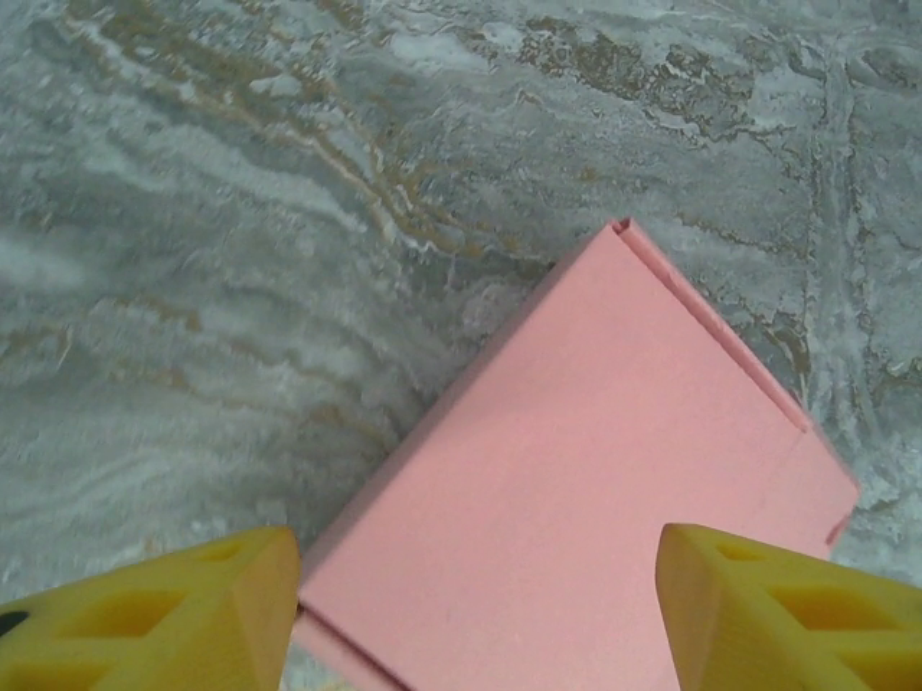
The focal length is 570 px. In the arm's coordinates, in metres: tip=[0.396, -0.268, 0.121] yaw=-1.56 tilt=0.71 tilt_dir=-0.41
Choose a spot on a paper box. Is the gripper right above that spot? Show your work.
Paper box: at (491, 562)
Going straight down, the gripper lands at: (400, 521)
Offset right in the picture: about 0.026 m
Offset up in the picture: about -0.012 m
Picture right, in the arm's axes = (cos(yaw), sin(yaw)) = (cos(-1.56), sin(-1.56)) = (0.011, -1.000)
Picture up, in the arm's axes = (-sin(yaw), cos(yaw)) = (1.000, 0.011)
Move = offset right * picture right + offset up * picture up = 0.026 * (0.011, -1.000) + (-0.012) * (1.000, 0.011) = (-0.012, -0.026) m
Goal = tip + move = (0.396, -0.268) + (-0.012, -0.026) = (0.384, -0.294) m
Distance to move = sqrt((-0.012)^2 + (-0.026)^2) = 0.029 m
Lined up (within 0.02 m)? 0.029 >= 0.02, so no
